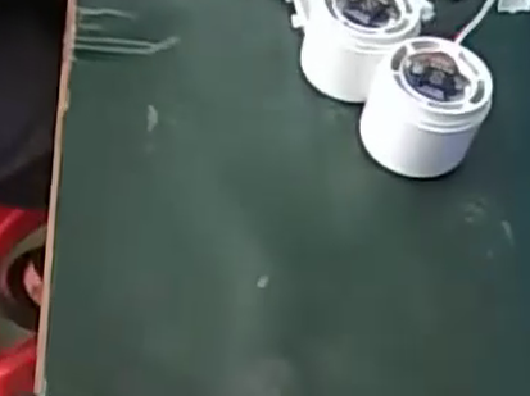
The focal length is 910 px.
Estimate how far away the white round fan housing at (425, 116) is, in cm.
47.7
